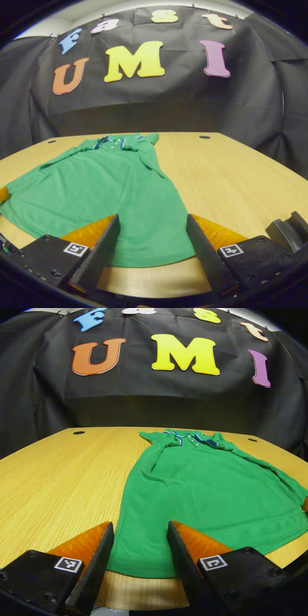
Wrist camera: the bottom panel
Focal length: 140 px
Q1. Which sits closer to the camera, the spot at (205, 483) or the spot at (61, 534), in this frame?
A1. The spot at (61, 534)

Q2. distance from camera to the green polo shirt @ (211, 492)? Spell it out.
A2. Twenty-two centimetres

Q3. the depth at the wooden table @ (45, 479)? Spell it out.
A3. Twenty-one centimetres

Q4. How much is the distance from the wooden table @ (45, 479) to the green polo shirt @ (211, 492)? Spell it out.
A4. Thirty-two centimetres

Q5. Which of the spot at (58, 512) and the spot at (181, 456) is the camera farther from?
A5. The spot at (181, 456)

